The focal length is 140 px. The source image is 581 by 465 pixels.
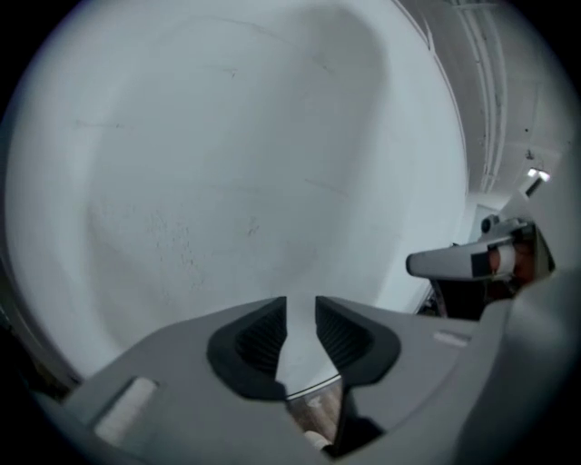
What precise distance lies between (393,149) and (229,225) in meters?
0.303

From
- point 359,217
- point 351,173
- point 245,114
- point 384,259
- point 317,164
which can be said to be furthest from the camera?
point 384,259

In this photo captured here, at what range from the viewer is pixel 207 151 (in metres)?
0.102

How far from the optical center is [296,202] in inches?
6.18

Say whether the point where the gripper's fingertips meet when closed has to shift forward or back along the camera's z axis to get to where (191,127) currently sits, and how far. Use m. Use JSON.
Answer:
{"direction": "back", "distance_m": 0.022}

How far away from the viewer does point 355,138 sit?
16.3 cm

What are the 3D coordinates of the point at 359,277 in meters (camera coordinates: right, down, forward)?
(0.133, 0.100, 0.269)

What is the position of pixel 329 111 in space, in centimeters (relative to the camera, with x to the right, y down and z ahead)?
(4.0, -14.9, 13.6)

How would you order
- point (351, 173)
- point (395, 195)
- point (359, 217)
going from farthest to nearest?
point (395, 195), point (359, 217), point (351, 173)

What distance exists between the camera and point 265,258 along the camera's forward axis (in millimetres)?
162

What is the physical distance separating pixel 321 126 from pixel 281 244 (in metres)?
0.152

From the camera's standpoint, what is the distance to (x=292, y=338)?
0.242 meters

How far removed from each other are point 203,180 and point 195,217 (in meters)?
0.037

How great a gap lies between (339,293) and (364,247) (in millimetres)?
105

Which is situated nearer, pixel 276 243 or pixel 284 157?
pixel 284 157

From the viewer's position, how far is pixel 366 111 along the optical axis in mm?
156

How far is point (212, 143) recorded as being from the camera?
10.2 centimetres

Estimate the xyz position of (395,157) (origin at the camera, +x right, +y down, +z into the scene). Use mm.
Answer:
(192, -143, 213)

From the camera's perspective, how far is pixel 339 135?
0.501 feet

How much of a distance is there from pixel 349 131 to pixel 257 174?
0.141 metres

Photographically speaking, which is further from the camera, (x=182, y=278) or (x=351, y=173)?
(x=351, y=173)

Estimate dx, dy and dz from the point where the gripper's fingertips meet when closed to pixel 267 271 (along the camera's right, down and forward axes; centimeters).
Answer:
(-4.5, -0.2, 5.9)

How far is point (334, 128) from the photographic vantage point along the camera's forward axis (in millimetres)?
146

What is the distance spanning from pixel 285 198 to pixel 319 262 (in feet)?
0.363

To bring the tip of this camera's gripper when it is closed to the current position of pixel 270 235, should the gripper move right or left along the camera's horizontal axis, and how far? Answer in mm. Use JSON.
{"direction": "left", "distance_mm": 37}

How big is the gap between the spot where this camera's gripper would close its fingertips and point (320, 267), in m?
0.103

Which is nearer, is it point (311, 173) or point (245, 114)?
point (245, 114)
